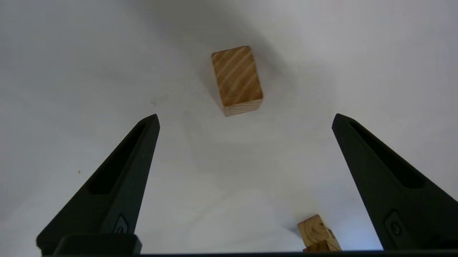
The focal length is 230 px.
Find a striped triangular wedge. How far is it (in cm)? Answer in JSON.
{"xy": [237, 80], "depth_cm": 13.9}
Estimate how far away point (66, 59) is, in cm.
13.1
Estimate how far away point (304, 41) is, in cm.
14.7
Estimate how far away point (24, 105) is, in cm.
14.2
